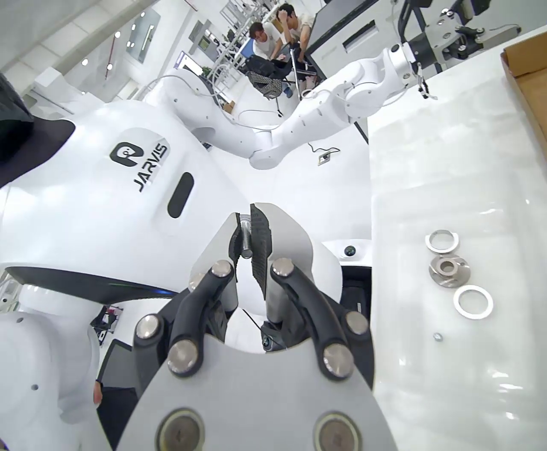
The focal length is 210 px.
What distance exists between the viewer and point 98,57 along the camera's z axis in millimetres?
4455

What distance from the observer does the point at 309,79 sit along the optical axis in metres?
2.179

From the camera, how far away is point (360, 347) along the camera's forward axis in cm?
6.3

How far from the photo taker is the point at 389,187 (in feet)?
1.547

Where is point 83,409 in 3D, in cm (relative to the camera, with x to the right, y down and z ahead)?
(-22.4, 24.1, 23.6)

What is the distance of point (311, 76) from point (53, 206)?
2.595m

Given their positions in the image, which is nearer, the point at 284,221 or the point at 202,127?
the point at 284,221

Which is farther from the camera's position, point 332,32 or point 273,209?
point 332,32

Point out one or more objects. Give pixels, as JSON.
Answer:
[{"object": "small metal bolt", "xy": [245, 240]}]

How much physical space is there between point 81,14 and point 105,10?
512 millimetres

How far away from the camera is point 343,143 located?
65.65 inches

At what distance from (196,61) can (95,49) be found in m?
2.212

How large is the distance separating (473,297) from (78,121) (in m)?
0.616

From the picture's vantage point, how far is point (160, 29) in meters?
4.748

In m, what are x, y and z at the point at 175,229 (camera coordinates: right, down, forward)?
(-0.113, 0.014, 0.269)

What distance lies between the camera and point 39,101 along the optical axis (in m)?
3.202

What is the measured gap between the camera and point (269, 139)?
57.2cm

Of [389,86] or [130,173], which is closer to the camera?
[130,173]
